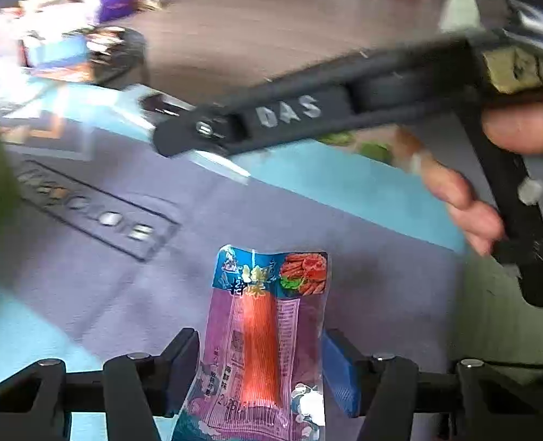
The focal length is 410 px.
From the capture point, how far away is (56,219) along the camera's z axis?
25.7cm

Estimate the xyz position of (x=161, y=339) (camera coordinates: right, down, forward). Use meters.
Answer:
(-0.057, 0.061, 0.199)

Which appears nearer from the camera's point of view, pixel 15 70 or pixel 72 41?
pixel 15 70

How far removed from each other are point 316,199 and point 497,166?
0.552 ft

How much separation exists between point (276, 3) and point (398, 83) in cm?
331.5

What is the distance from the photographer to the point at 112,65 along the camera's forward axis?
0.94 metres

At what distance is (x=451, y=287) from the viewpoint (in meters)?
0.24

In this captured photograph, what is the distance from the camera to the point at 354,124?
0.370ft

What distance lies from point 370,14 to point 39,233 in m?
3.38

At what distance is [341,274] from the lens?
242mm

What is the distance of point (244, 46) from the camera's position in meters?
2.12

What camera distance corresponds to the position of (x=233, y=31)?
90.53 inches

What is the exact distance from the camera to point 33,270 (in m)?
0.22

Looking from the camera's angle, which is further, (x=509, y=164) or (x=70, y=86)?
(x=70, y=86)

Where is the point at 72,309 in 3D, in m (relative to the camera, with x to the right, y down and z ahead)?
(-0.112, 0.049, 0.206)

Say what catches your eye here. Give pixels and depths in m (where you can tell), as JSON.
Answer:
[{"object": "worktop", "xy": [51, 293], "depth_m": 0.212}, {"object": "sausage packet", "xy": [263, 342]}]

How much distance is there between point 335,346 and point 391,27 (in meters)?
3.18

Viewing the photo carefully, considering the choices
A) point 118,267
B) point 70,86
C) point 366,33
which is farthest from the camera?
point 366,33
